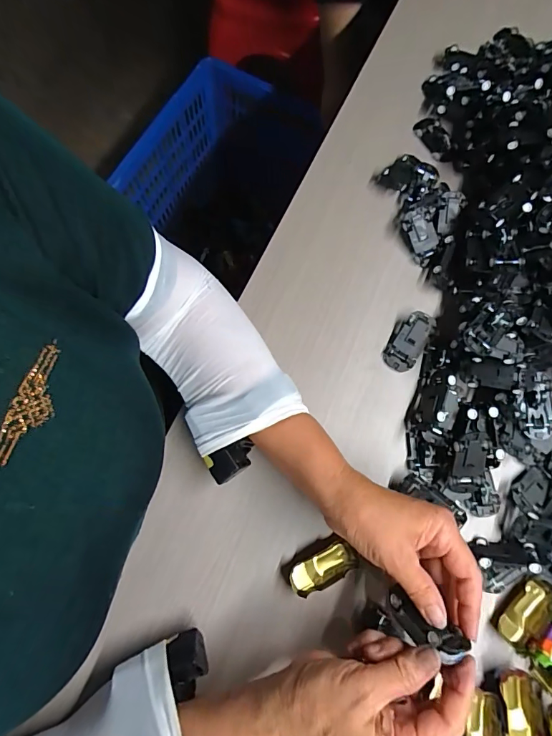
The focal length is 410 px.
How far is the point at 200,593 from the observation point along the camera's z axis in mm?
371

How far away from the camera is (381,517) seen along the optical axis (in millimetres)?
302

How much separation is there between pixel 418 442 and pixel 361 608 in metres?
0.16

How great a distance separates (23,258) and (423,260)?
0.40 m

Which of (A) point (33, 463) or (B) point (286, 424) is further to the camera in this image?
(B) point (286, 424)

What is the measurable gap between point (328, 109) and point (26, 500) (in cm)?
111.7

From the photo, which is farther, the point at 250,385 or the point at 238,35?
the point at 238,35

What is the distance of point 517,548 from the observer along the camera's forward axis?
1.235ft

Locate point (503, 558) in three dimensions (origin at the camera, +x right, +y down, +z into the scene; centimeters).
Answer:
(20.3, 17.0, 36.4)

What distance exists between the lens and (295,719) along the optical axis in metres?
0.27

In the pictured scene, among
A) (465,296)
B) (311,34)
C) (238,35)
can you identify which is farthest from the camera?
(238,35)

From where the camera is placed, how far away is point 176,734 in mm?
284

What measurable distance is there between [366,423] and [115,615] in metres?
0.29

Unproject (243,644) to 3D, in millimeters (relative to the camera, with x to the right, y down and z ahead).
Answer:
(-28, 242, 356)

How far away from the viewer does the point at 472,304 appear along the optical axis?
16.52 inches

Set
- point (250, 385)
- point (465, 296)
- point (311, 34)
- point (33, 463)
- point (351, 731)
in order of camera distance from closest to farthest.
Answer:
1. point (33, 463)
2. point (351, 731)
3. point (250, 385)
4. point (465, 296)
5. point (311, 34)

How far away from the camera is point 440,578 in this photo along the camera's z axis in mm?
315

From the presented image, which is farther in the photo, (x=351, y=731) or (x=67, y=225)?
(x=351, y=731)

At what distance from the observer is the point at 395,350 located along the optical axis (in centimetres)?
43.2

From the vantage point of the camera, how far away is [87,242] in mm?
241

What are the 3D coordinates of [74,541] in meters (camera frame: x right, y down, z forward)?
(-0.117, 0.101, 0.236)

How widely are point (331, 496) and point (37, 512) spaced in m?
0.20

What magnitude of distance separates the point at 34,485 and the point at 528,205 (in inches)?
19.14
